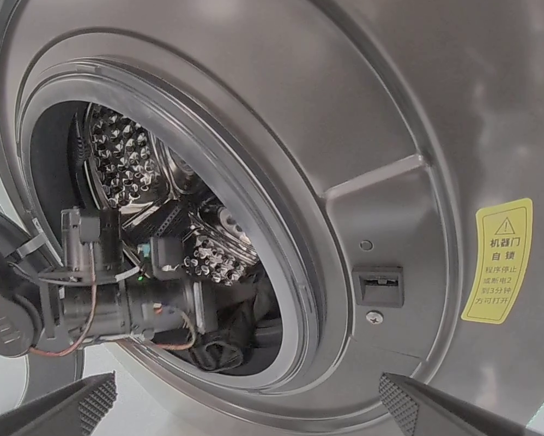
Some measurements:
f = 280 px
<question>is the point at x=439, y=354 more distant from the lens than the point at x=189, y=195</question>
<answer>no</answer>
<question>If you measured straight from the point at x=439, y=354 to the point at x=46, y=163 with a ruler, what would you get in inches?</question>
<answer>roughly 13.6 in</answer>
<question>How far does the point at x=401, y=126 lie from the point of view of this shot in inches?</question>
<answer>roughly 3.3 in</answer>
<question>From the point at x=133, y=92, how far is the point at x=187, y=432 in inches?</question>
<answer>roughly 25.9 in</answer>
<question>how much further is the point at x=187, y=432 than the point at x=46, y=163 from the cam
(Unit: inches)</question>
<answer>roughly 10.6 in</answer>
